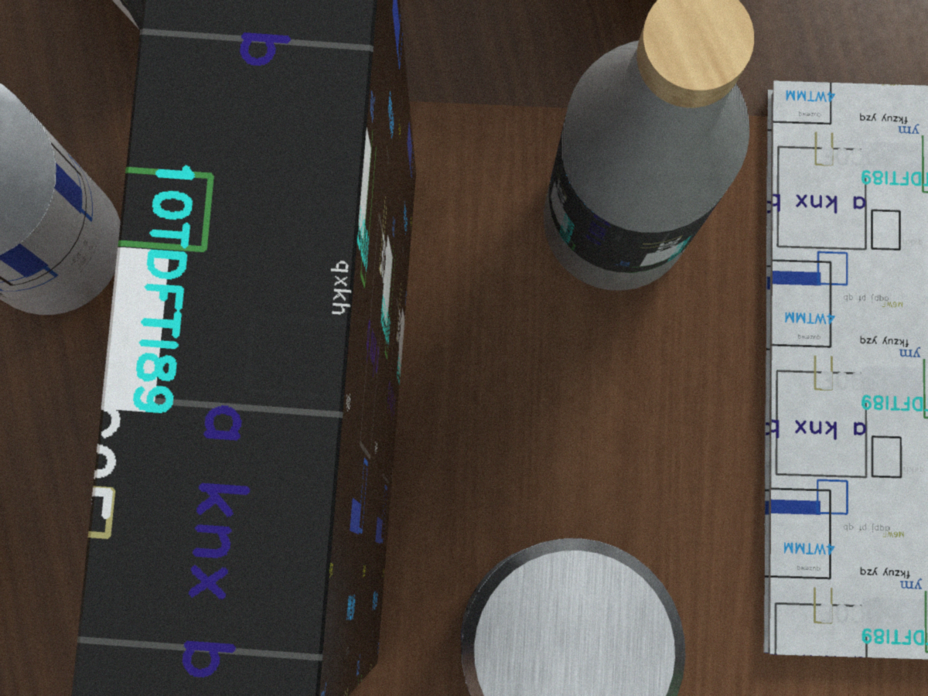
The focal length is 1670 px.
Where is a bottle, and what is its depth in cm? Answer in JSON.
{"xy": [650, 145], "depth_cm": 50.6}
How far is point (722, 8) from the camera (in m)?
0.453
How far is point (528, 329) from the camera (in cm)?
67.5
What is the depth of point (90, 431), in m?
0.669
